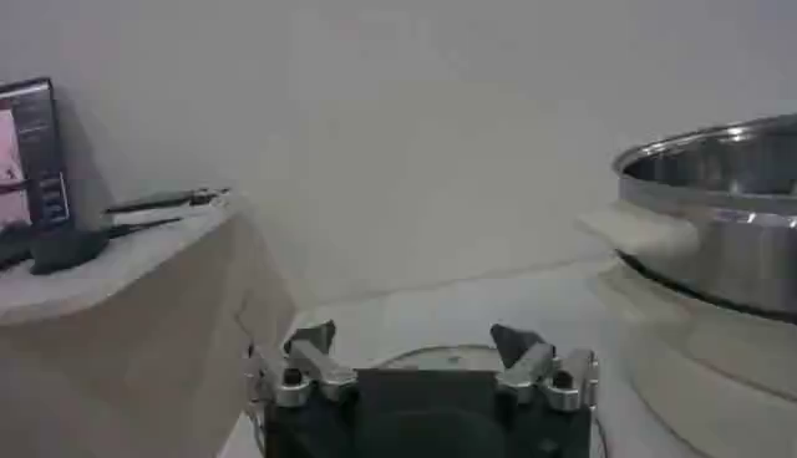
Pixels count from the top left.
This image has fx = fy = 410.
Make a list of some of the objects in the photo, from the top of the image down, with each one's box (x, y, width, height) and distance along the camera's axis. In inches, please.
- black monitor: [0, 78, 72, 157], 25.6 in
- silver metal pot: [587, 115, 210, 207], 10.0 in

